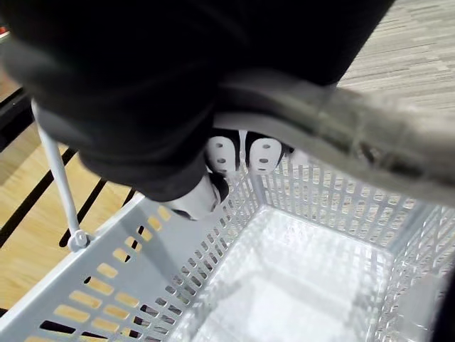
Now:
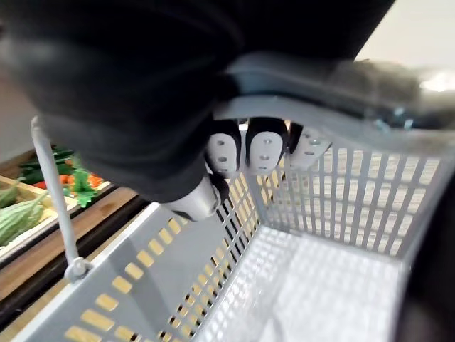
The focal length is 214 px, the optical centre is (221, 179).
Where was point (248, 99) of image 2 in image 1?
moved
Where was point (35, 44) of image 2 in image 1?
on the gripper
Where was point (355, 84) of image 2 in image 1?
moved
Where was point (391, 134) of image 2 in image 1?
moved
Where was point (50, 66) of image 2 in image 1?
on the gripper
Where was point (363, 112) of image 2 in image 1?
on the gripper
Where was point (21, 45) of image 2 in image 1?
on the gripper
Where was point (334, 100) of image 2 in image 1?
on the gripper
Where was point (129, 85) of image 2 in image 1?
on the gripper
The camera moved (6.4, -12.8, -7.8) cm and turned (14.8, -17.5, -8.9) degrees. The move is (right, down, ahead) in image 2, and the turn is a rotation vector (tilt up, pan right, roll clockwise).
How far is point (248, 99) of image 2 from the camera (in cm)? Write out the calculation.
In image 1: it moved, so can't triangulate
Depth ≈ 6.7 cm
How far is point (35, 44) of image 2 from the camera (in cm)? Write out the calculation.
In image 1: it moves with the camera, so can't triangulate
Depth ≈ 4.0 cm
